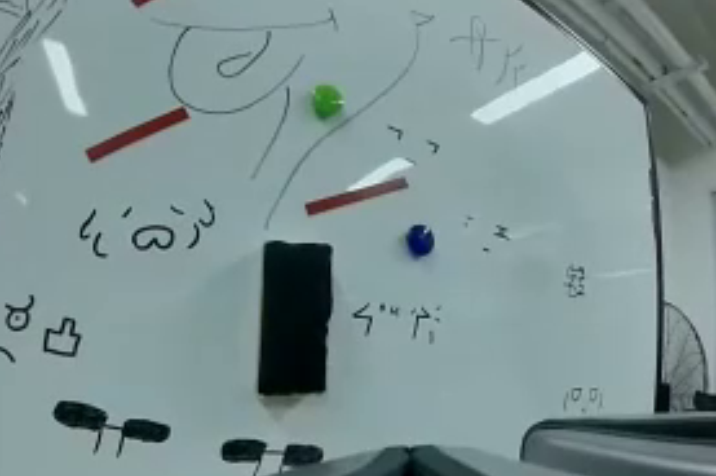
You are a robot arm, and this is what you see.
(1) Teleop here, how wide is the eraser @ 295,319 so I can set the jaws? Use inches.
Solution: ~2.0 in
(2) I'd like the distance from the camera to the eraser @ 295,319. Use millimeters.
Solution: ~270 mm
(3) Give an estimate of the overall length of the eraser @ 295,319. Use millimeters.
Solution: ~108 mm
